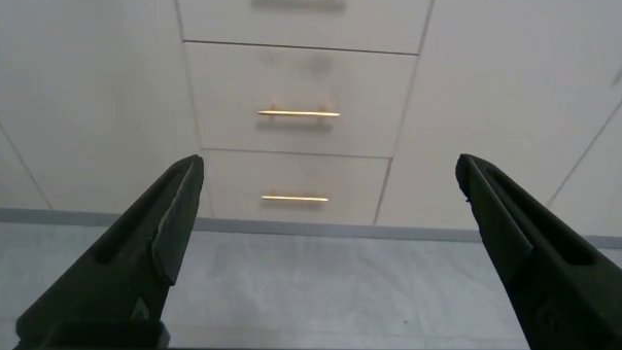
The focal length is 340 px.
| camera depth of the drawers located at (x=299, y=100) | 60.9 centimeters |
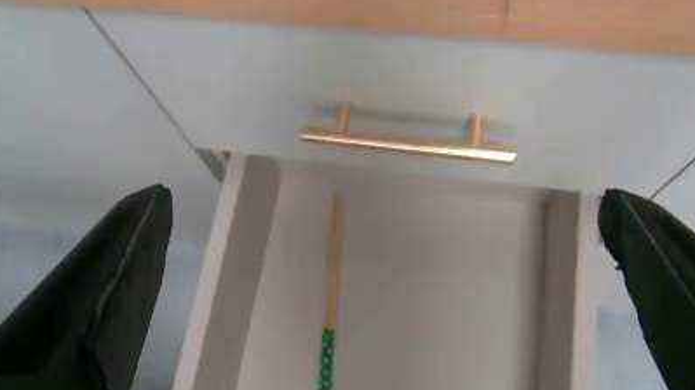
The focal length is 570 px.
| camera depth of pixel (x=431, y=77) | 32.9 centimeters |
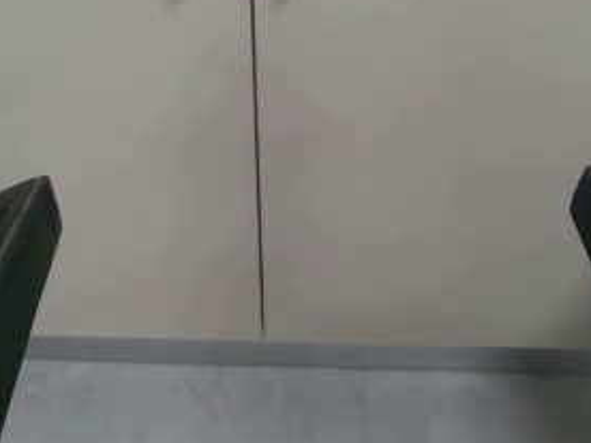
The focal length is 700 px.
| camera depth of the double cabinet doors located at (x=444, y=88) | 58.2 centimeters |
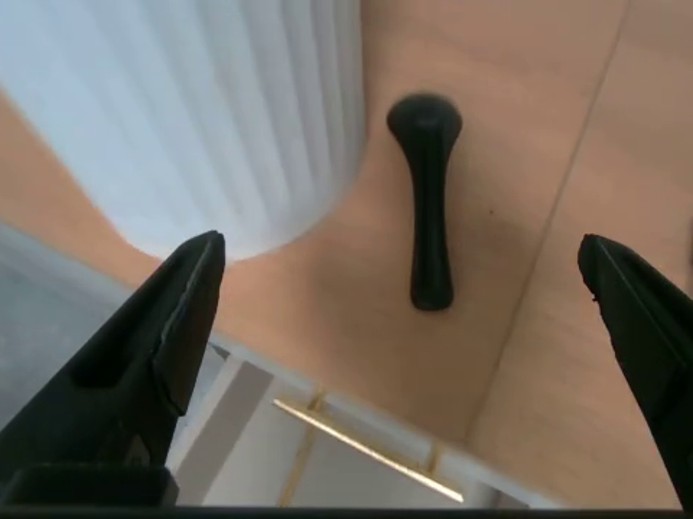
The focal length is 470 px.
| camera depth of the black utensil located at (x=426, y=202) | 25.5 centimeters |
